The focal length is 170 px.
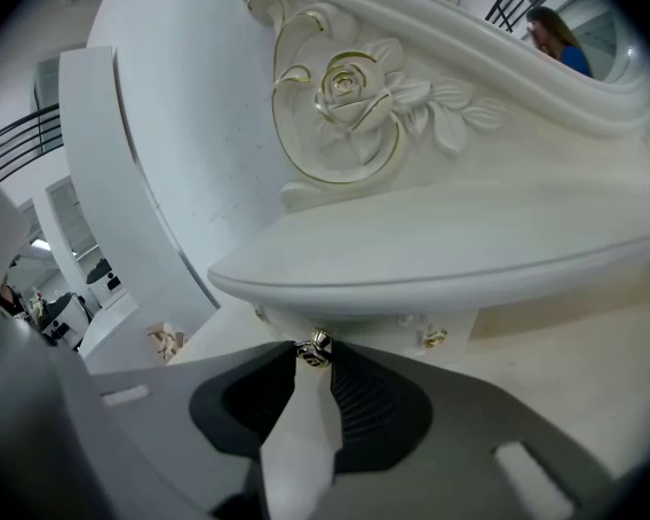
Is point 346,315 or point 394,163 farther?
point 394,163

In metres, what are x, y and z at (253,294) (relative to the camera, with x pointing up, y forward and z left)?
(-0.018, 0.085, 0.037)

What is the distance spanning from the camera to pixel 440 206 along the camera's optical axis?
0.092 m

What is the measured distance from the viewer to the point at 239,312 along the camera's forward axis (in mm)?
220

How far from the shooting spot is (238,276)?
0.326ft

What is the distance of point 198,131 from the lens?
9.65 inches

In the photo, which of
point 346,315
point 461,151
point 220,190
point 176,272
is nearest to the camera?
point 346,315

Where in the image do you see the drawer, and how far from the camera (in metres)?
(369, 322), 0.097 metres

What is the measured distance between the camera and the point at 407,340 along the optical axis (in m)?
0.100

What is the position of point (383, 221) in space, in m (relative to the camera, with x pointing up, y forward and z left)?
(0.023, 0.099, -0.035)

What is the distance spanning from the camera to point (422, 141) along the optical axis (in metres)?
0.115

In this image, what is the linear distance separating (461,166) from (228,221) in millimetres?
400

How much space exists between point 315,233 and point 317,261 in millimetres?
48

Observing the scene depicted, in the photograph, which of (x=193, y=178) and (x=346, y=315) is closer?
(x=346, y=315)

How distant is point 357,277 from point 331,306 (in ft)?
0.047

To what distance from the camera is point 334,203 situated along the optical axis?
0.177m

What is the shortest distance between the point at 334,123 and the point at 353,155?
32 mm

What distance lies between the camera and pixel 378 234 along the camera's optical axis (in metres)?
0.087
